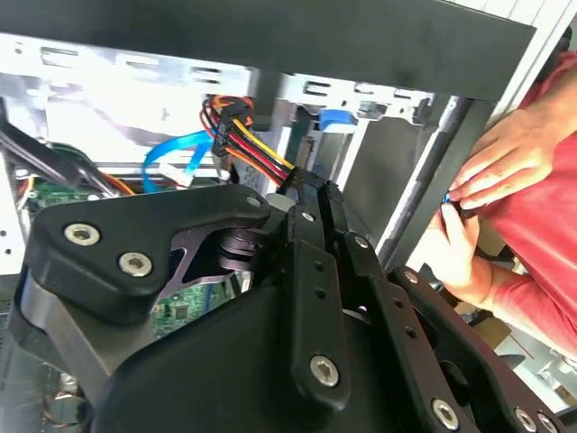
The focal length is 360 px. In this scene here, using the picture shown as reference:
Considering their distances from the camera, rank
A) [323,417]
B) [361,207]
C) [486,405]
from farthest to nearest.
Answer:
[361,207]
[486,405]
[323,417]

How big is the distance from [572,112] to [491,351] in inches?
19.70

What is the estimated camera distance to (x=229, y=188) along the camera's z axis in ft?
0.378

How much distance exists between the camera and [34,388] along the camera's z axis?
32.3cm

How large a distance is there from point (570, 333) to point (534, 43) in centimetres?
50.7

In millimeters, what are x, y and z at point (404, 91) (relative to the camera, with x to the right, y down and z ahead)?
(54, -57, 165)

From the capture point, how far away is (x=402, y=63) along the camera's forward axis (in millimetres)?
150

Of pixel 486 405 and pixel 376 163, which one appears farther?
pixel 376 163

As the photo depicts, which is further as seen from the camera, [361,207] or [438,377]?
[361,207]

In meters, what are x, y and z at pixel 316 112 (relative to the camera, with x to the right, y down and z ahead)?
(0.014, -0.048, 0.169)

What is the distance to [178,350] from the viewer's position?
0.064 metres

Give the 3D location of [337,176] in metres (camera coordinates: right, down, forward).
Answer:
(0.029, -0.021, 0.204)

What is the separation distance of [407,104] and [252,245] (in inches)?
4.25

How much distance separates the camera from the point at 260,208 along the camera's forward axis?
0.386ft

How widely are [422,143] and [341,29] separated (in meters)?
0.094

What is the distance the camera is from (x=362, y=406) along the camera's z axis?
0.070 meters

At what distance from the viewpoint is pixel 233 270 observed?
11.4 centimetres

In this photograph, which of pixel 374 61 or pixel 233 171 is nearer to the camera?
pixel 374 61

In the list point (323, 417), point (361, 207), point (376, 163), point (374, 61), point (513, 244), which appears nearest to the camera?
point (323, 417)

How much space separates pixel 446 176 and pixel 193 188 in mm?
157

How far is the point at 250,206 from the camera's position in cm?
11.5

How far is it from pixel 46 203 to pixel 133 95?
11.7 cm

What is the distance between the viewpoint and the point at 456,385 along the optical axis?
9.5 centimetres
